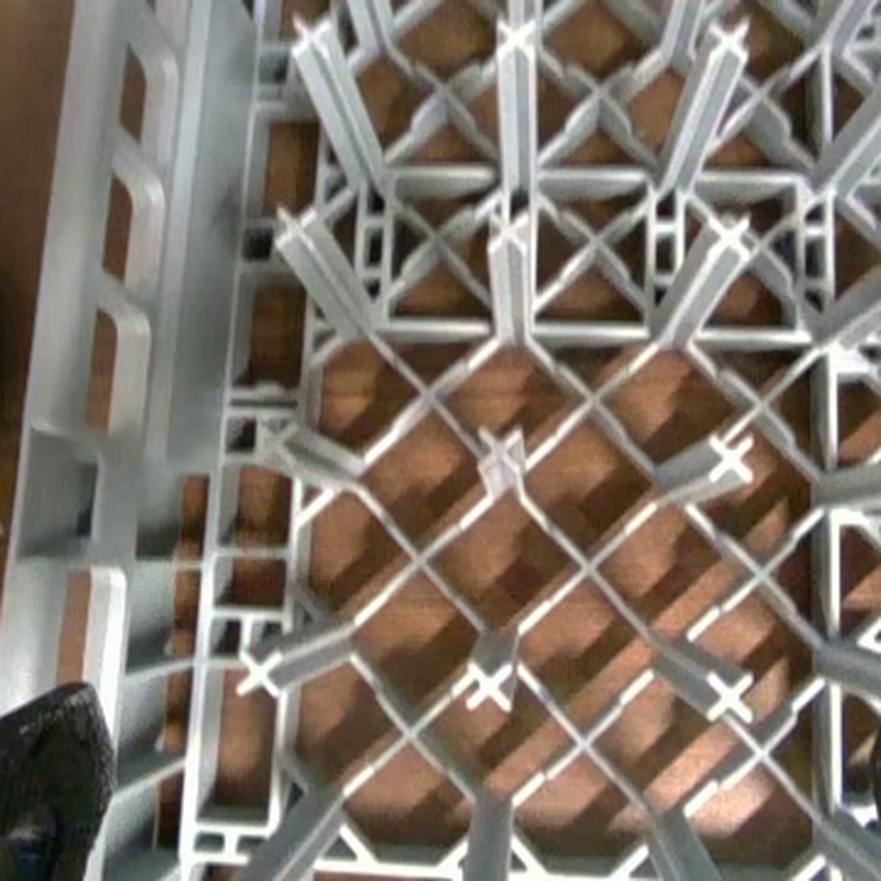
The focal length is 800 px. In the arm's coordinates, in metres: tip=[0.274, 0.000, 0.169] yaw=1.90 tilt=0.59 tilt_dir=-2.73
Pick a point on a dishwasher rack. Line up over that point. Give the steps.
Dishwasher rack: pixel (686, 368)
Spot straight below the gripper: (506, 638)
Offset right in the image ≈ 0.061 m
Offset up in the image ≈ 0.090 m
Image right, in the arm's axes = (cos(yaw), sin(yaw)) = (cos(1.90), sin(1.90)) = (-0.323, 0.946)
Image up, in the arm's axes = (-sin(yaw), cos(yaw)) = (-0.946, -0.323)
Move = offset right × image right + offset up × image up = 0.061 × (-0.323, 0.946) + 0.090 × (-0.946, -0.323) = (-0.105, 0.029) m
Target = tip + move = (0.274, 0.000) + (-0.105, 0.029) = (0.169, 0.029) m
Distance to move = √((-0.105)² + 0.029²) = 0.109 m
Lined up already (within 0.02 m)? 0.109 ≥ 0.02, so no
